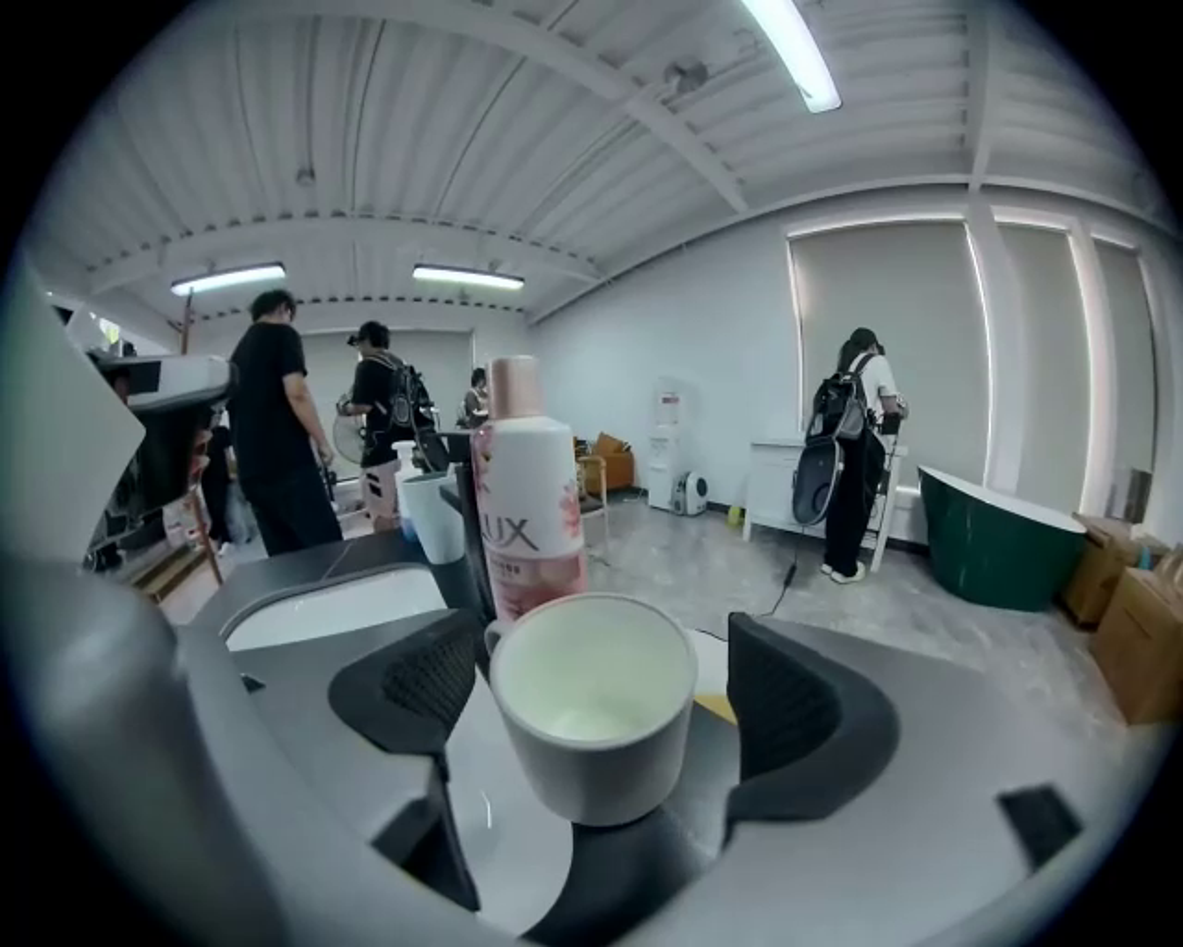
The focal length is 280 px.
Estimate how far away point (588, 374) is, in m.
4.134
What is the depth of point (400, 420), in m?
1.527
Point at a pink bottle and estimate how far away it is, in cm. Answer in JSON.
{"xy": [524, 455], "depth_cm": 14.2}
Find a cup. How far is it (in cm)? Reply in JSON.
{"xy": [437, 524], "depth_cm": 36.1}
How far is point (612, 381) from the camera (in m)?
3.810
